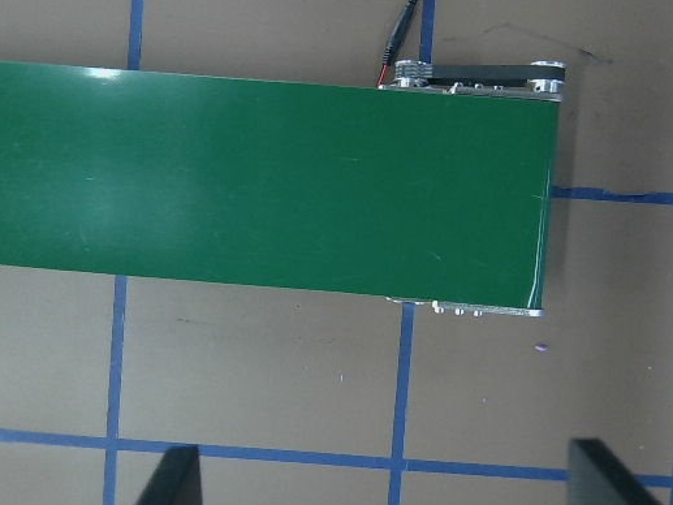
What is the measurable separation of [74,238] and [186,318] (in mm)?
121

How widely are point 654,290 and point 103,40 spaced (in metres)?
0.51

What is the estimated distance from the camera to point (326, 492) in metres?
0.53

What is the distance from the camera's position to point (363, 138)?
0.43 meters

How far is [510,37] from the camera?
49.0 cm

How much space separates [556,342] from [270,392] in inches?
9.73

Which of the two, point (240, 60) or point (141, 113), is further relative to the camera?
point (240, 60)

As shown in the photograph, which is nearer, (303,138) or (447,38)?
(303,138)

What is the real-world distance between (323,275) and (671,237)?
0.30 m

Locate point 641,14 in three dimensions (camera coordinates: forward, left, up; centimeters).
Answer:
(48.6, -25.0, 19.5)

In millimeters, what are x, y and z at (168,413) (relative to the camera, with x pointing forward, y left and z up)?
(524, 145, -138)

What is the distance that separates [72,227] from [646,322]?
1.528 ft

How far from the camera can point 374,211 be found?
1.415 feet

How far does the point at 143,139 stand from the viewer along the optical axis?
0.43 meters

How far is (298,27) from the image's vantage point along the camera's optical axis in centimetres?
49.2

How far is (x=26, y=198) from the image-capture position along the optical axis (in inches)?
17.18

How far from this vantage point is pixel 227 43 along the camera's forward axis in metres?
0.49

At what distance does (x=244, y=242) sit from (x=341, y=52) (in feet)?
0.60

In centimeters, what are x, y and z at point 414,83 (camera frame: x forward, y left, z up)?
(44.6, -5.8, 12.6)

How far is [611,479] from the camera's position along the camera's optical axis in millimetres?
125

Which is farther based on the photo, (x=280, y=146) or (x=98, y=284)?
(x=98, y=284)
